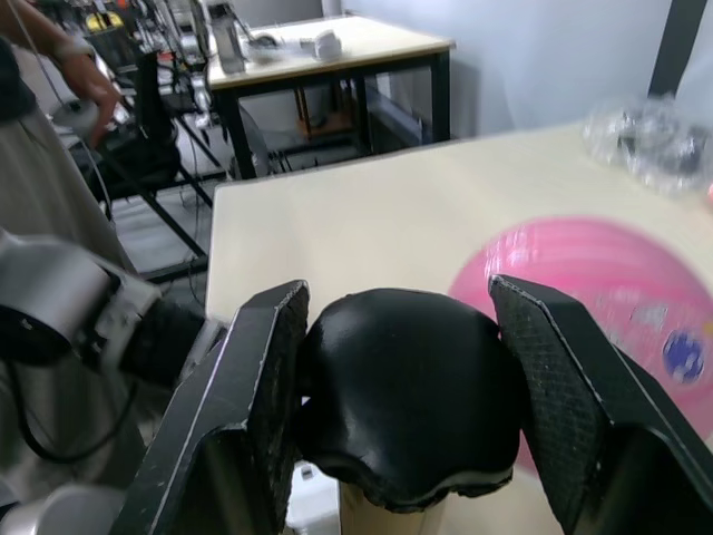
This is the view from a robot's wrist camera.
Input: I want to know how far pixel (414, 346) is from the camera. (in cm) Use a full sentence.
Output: Pixel (414, 346) appears at a camera distance of 7.9 cm.
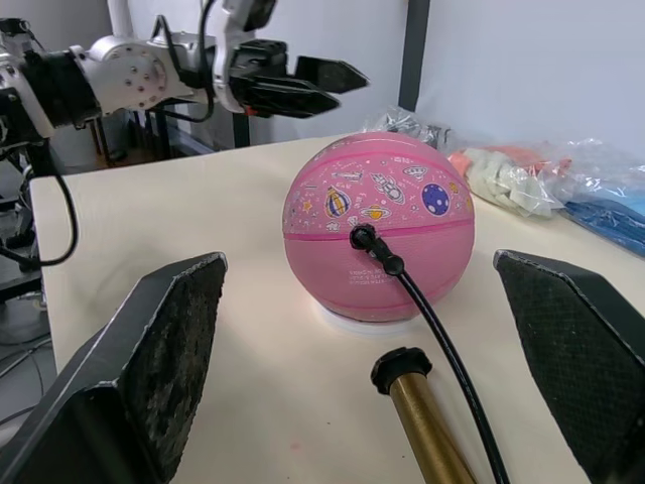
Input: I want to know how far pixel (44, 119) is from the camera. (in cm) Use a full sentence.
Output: Pixel (44, 119) appears at a camera distance of 32.2 cm.
